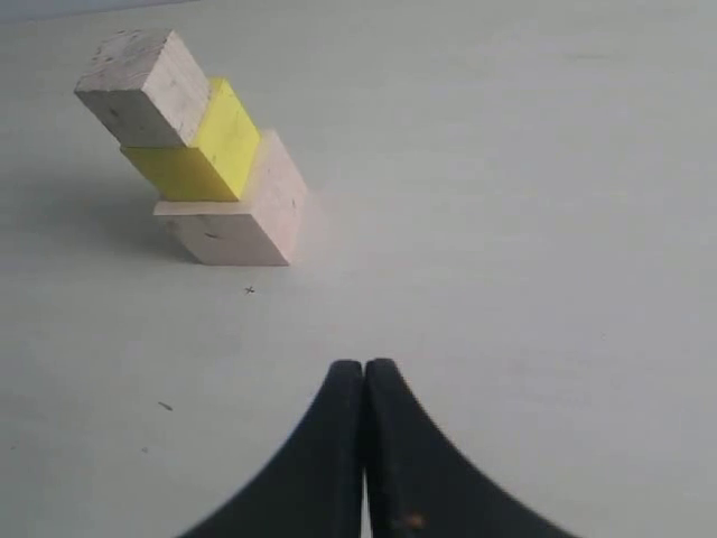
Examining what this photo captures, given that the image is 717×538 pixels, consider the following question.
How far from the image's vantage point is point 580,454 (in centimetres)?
32.8

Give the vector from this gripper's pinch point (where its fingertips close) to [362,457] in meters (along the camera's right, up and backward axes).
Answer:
(-0.001, -0.005, 0.019)

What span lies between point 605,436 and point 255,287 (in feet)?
0.885

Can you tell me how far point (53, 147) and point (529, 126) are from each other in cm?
50.2

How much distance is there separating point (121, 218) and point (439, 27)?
14.22 inches

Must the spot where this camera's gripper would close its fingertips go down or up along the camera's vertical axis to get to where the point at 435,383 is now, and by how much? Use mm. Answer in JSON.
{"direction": "down", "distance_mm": 58}

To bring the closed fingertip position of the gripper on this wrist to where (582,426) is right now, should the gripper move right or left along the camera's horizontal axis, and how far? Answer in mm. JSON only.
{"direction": "right", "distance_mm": 134}

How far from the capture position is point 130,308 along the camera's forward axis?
0.471m

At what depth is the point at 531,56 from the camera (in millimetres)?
499

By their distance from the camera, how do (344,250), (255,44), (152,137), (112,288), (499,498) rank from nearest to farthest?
(499,498) → (152,137) → (344,250) → (112,288) → (255,44)

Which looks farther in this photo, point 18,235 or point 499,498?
point 18,235

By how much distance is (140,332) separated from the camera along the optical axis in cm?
45.6

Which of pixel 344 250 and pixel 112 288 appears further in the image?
pixel 112 288

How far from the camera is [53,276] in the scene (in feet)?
1.686

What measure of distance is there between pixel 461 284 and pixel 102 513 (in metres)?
0.298

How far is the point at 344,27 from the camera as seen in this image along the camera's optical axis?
1.939 feet

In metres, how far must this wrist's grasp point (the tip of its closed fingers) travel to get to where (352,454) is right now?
0.037

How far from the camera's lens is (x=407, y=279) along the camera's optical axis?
0.416 metres

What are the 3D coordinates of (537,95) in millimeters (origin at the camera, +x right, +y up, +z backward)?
(154, 128, -474)

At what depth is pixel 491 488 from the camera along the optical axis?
0.072 metres

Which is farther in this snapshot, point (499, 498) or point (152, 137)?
point (152, 137)

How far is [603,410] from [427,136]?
25.9 cm

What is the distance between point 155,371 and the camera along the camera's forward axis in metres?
0.434

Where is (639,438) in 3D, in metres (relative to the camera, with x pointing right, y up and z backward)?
(0.164, -0.112, -0.324)

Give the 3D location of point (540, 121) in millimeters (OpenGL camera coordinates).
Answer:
(152, 103, -459)

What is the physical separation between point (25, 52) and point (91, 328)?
0.473m

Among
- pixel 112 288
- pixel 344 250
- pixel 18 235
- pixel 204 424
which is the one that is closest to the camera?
pixel 204 424
